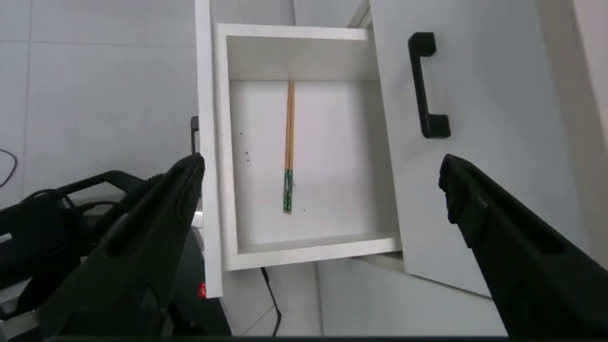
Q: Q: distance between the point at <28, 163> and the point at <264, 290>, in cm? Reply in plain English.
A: The real-world distance between the point at <28, 163> and the point at <264, 290> is approximately 71.4 centimetres.
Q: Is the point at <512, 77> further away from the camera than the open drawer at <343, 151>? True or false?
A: False.
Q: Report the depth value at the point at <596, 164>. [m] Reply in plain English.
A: Looking through the camera, the point at <596, 164> is about 0.150 metres away.
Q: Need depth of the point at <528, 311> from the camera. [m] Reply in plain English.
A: Seen from the camera, the point at <528, 311> lies at a depth of 0.078 metres.
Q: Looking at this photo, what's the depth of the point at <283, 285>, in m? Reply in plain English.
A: Measured from the camera, the point at <283, 285> is 0.839 metres away.
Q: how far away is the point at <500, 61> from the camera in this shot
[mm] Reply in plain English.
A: The camera sees the point at <500, 61> at a depth of 220 millimetres.
